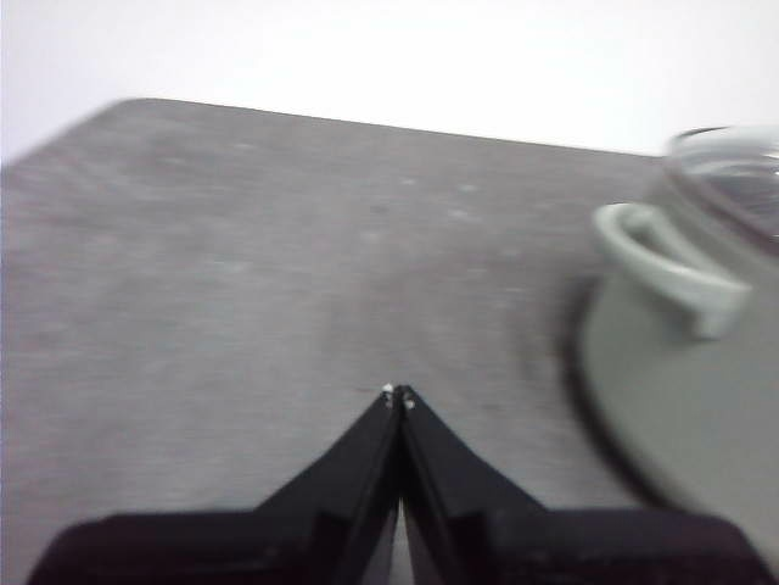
How far must you still advance to be level with the lid?
=> 8.0 inches.
Should you shift left or right to be lined up with the lid?
=> Right.
vertical distance from gripper axis to the lid (gripper frame)?
=> 1.1 inches up.
